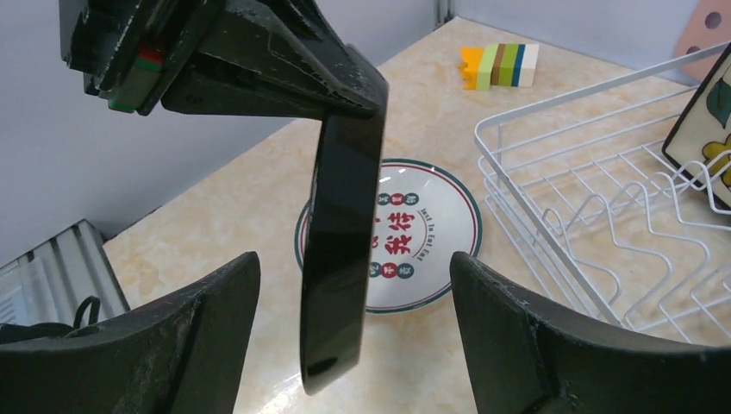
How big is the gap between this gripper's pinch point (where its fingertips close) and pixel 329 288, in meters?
0.016

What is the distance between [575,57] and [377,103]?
0.556 meters

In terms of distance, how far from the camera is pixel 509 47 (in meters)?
0.556

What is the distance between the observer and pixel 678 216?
370mm

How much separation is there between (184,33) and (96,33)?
29 millimetres

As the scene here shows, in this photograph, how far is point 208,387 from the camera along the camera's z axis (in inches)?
3.79

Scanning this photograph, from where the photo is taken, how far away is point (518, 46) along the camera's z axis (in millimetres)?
554

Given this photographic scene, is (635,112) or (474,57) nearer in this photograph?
(635,112)

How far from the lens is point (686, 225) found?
0.368m

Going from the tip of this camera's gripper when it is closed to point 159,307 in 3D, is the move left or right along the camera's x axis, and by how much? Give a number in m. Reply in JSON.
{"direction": "left", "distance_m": 0.046}

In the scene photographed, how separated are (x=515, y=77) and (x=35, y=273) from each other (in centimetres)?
69.0

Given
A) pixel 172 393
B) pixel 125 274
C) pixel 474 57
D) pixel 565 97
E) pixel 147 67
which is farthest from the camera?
pixel 474 57

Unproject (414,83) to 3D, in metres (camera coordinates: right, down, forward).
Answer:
(0.077, -0.201, 0.593)

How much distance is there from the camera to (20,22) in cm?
37.6

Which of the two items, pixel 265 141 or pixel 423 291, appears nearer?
pixel 423 291

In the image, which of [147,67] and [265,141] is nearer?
[147,67]

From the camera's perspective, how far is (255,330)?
0.373 meters

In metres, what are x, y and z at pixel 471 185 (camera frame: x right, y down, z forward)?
(0.126, -0.028, 0.444)

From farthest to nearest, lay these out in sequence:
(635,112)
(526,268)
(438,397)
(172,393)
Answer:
1. (635,112)
2. (526,268)
3. (438,397)
4. (172,393)

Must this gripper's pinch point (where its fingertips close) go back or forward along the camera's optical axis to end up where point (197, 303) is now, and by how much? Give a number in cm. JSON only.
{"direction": "back", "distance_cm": 5.7}

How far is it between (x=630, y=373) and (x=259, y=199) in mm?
471

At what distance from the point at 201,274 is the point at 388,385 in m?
0.247

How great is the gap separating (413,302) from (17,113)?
478 mm

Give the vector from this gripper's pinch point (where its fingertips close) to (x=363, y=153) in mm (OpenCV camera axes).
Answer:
(3, -44, 4)

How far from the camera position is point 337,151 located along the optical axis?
147 millimetres

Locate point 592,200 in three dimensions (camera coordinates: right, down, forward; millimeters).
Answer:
(248, -10, 405)

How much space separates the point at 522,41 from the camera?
61.9 centimetres
